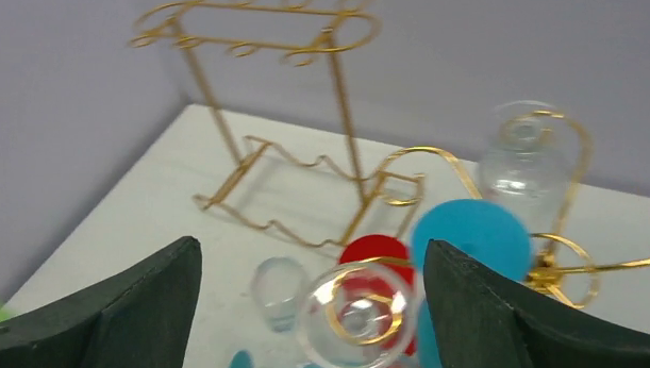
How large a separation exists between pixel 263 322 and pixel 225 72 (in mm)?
504

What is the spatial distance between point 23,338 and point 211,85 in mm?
952

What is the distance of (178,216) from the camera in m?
0.821

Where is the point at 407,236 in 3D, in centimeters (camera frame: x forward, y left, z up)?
(69.6, -12.5, -7.9)

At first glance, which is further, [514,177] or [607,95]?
[607,95]

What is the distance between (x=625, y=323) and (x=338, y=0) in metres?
0.560

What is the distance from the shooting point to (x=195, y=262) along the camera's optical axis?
0.473 feet

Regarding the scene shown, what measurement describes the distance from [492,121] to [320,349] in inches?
21.36

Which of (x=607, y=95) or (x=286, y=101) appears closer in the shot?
(x=607, y=95)

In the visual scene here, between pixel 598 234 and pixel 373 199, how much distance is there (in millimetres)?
325

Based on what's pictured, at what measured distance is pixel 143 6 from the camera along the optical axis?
2.856ft

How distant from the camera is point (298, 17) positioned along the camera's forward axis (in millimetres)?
717

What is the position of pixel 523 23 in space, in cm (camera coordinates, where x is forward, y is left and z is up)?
(56.2, -24.1, 19.4)

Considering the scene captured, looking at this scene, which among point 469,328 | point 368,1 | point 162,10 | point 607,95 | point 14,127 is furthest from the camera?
point 162,10

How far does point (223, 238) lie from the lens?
76.7cm

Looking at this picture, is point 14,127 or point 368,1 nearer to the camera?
point 368,1

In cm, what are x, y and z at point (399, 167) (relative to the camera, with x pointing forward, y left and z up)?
(79.3, -12.7, 2.8)

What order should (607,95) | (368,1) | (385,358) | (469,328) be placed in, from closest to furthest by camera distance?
(469,328) → (385,358) → (607,95) → (368,1)

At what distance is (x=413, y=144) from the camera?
2.687 feet

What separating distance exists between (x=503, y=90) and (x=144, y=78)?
689 mm

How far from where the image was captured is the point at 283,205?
2.584ft

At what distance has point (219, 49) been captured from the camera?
2.841 ft

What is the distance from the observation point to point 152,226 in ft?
2.682
